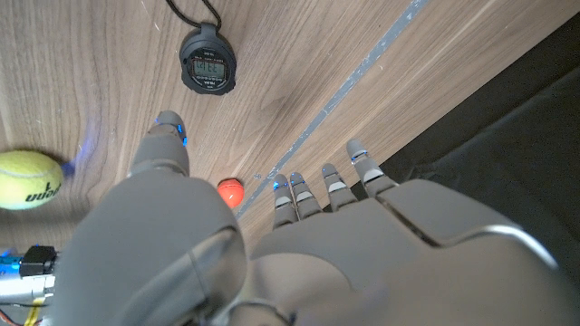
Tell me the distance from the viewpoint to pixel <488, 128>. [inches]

Around 14.4 in.

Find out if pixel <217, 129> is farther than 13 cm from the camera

yes

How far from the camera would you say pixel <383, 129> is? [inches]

16.2 in, roughly.

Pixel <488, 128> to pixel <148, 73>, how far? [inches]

21.3 in

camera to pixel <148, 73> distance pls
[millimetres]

Close to 229 mm.

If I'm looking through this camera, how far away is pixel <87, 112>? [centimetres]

Around 24.4 cm.

